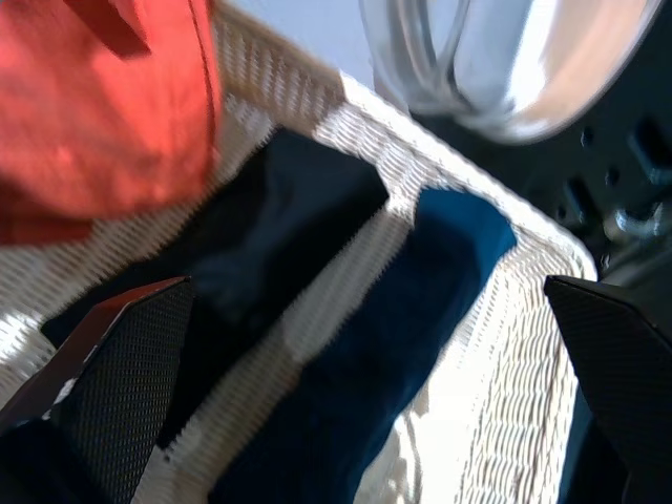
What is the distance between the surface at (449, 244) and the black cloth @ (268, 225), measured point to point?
around 138 millimeters
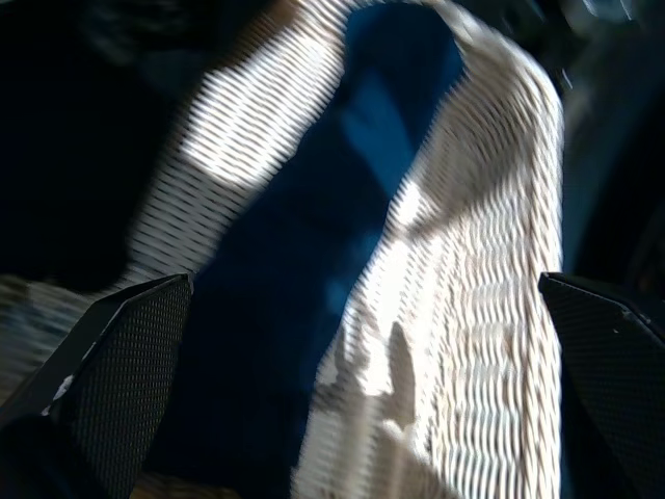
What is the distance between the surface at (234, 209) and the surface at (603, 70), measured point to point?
around 233 millimeters
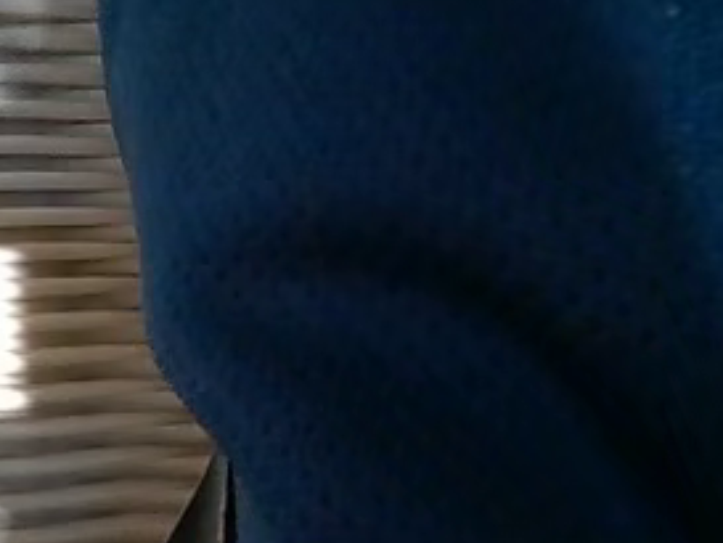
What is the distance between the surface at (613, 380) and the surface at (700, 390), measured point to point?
around 7 millimeters
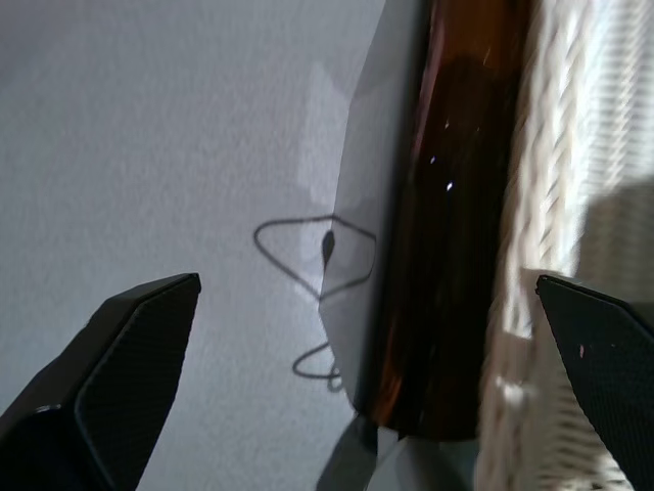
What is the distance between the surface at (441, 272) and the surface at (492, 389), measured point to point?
around 48 millimeters
